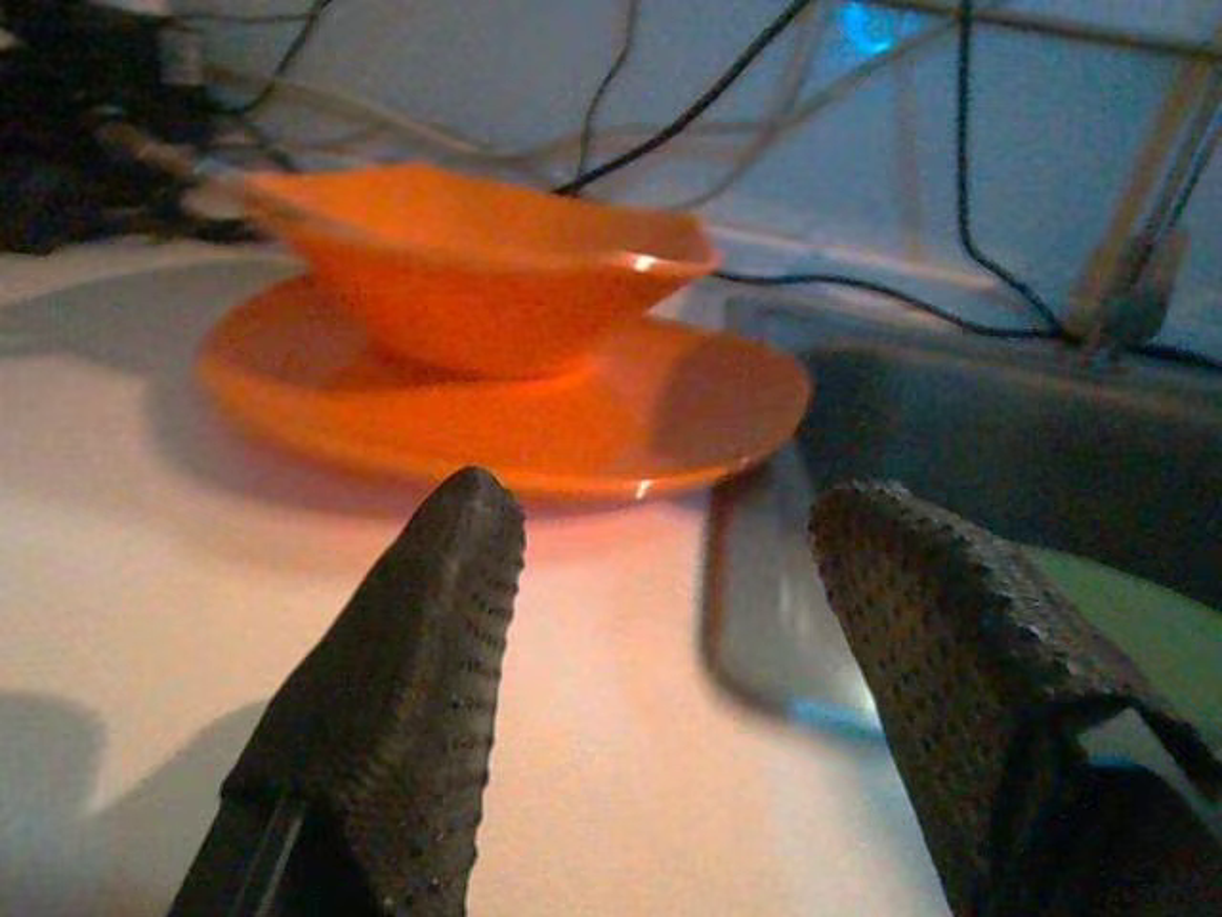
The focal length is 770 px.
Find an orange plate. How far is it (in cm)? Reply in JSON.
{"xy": [673, 409], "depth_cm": 31.4}
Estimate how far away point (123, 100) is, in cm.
52.3
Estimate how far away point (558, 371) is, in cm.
32.5
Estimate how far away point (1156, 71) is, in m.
0.495
